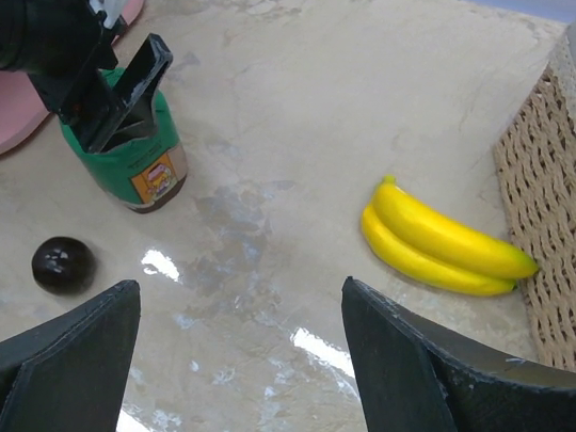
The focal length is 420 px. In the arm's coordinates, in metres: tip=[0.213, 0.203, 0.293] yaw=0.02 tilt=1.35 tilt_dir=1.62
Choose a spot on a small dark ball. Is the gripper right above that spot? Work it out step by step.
Small dark ball: pixel (62, 264)
Going straight down, the gripper lands at: (283, 391)
Offset right in the picture ≈ -0.214 m
Offset up in the picture ≈ 0.118 m
Picture right, in the arm's axes = (cos(yaw), sin(yaw)) = (cos(0.02), sin(0.02)) = (1.000, 0.020)
Picture up, in the arm's axes = (-sin(yaw), cos(yaw)) = (-0.020, 1.000)
Move = offset right × picture right + offset up × picture up = -0.214 × (1.000, 0.020) + 0.118 × (-0.020, 1.000) = (-0.216, 0.114) m
Goal = tip + move = (0.213, 0.203) + (-0.216, 0.114) = (-0.003, 0.317) m
Length of the move = √((-0.216)² + 0.114²) = 0.244 m
Lined up (within 0.02 m)? 0.244 ≥ 0.02, so no
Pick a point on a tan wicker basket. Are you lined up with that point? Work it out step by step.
Tan wicker basket: pixel (534, 152)
Going straight down, the gripper lands at: (283, 391)
Offset right in the picture ≈ 0.245 m
Offset up in the picture ≈ 0.192 m
Picture right, in the arm's axes = (cos(yaw), sin(yaw)) = (cos(0.02), sin(0.02)) = (1.000, 0.020)
Picture up, in the arm's axes = (-sin(yaw), cos(yaw)) = (-0.020, 1.000)
Move = offset right × picture right + offset up × picture up = 0.245 × (1.000, 0.020) + 0.192 × (-0.020, 1.000) = (0.241, 0.197) m
Goal = tip + move = (0.213, 0.203) + (0.241, 0.197) = (0.454, 0.400) m
Length of the move = √(0.241² + 0.197²) = 0.311 m
Lined up (within 0.02 m)? 0.311 ≥ 0.02, so no
